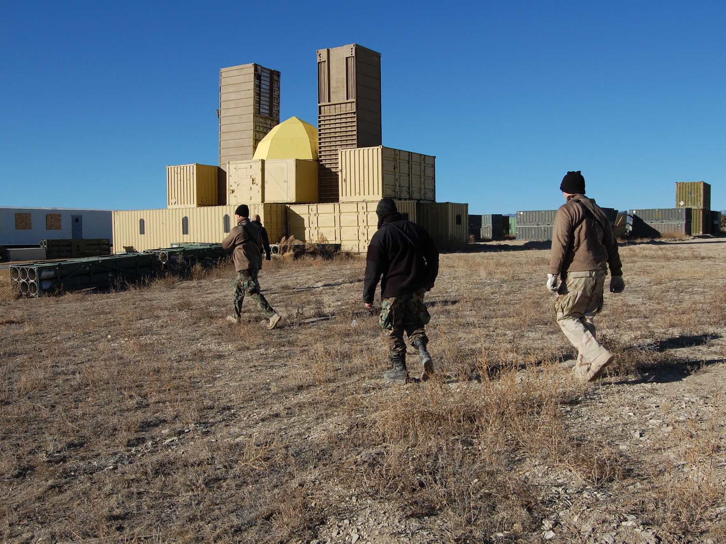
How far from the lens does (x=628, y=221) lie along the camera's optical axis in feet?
137

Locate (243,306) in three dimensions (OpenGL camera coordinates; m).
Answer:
(-2.21, -0.64, -10.80)

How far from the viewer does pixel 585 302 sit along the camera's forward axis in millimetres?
4935

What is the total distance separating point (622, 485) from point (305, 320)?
629cm

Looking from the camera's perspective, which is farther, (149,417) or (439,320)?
(439,320)

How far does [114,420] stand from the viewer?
4.65m

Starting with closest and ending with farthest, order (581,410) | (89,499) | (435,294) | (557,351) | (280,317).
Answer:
(89,499) → (581,410) → (557,351) → (280,317) → (435,294)

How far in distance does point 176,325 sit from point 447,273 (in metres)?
7.96

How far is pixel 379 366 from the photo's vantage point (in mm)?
6014

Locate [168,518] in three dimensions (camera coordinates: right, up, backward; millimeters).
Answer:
(-1040, -1316, -3118)

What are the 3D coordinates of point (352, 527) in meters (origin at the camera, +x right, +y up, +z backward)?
(-0.05, -1.29, -2.97)

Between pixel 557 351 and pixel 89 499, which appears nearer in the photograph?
pixel 89 499

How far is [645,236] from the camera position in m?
40.8

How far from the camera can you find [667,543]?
2.68 metres

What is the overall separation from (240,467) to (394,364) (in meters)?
1.98

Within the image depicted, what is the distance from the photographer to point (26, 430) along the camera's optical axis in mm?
4464

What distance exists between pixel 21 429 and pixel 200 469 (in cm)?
179

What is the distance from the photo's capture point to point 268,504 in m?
3.20

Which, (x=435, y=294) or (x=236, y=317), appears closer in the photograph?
(x=236, y=317)

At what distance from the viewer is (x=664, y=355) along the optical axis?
589 cm

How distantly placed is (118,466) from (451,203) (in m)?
23.6

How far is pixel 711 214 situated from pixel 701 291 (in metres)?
39.6

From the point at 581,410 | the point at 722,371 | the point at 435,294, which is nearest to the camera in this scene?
the point at 581,410
